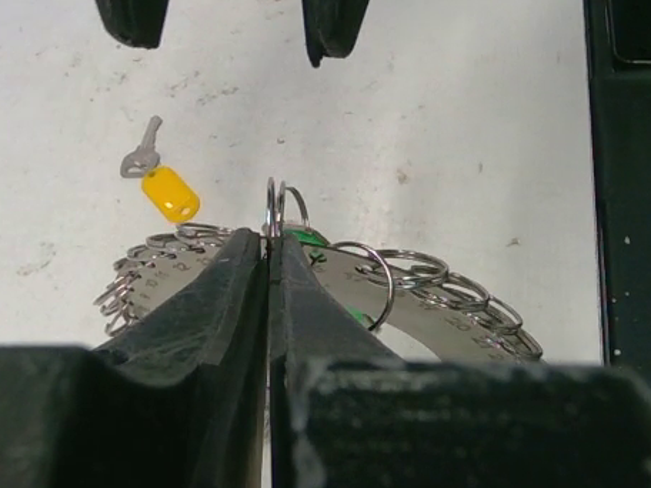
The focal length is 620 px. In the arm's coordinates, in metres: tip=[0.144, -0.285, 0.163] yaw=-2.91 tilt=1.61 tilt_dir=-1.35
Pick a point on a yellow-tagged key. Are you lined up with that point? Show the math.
Yellow-tagged key: at (164, 186)
Going straight down, the gripper lands at: (354, 447)
Offset right in the image ≈ -0.106 m
Offset up in the image ≈ 0.159 m
Image right, in the arm's axes = (cos(yaw), sin(yaw)) = (cos(-2.91), sin(-2.91)) = (-0.973, -0.230)
Image up, in the arm's axes = (-sin(yaw), cos(yaw)) = (0.230, -0.973)
Move = offset right · image right + offset up · image up = -0.106 · (-0.973, -0.230) + 0.159 · (0.230, -0.973) = (0.140, -0.130) m
Target = tip + move = (0.144, -0.285) + (0.140, -0.130) = (0.284, -0.415) m
Distance to move = √(0.140² + (-0.130)²) = 0.191 m
Lined up (within 0.02 m)? 0.191 ≥ 0.02, so no
